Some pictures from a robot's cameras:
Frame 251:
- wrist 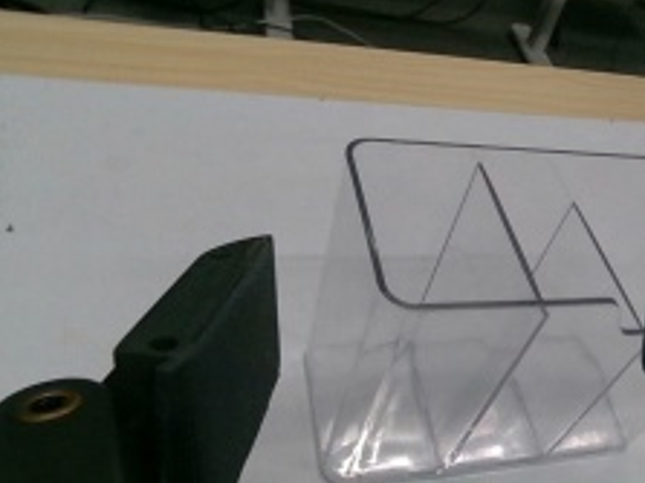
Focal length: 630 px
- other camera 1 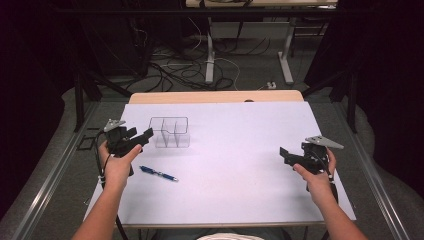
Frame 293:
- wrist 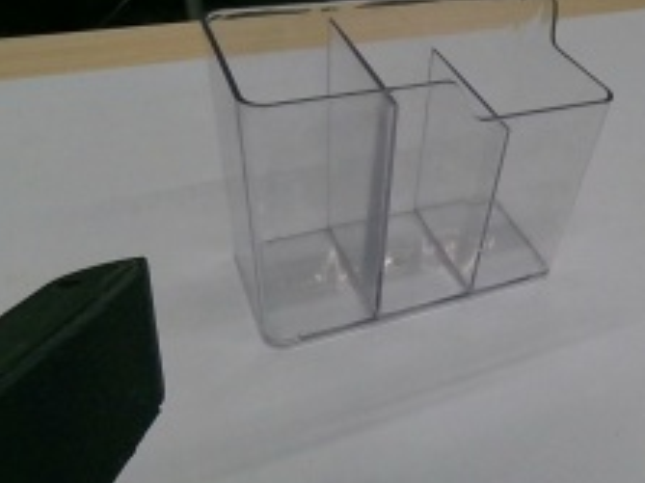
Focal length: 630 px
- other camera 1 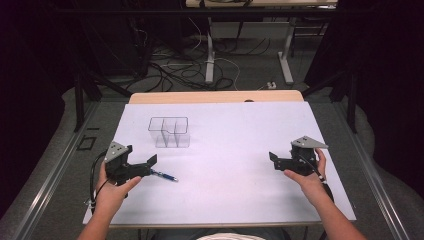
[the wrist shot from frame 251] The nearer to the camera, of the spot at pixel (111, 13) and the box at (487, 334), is the box at (487, 334).
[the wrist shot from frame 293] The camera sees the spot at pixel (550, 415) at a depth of 0.212 meters.
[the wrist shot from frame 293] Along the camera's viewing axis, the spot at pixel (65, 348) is 0.075 meters out.
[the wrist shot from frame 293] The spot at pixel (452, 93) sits 0.182 meters from the camera.
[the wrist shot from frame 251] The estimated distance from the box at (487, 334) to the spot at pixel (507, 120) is 0.263 meters.
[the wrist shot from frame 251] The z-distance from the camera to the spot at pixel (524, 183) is 0.208 meters.
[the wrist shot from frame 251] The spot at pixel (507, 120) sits 0.384 meters from the camera.
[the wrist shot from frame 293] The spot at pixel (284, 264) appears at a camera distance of 0.213 meters.
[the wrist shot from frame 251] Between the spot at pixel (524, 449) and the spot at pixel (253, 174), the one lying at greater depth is the spot at pixel (253, 174).
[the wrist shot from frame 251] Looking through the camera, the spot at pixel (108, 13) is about 1.535 meters away.
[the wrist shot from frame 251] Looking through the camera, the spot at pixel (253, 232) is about 0.289 meters away.
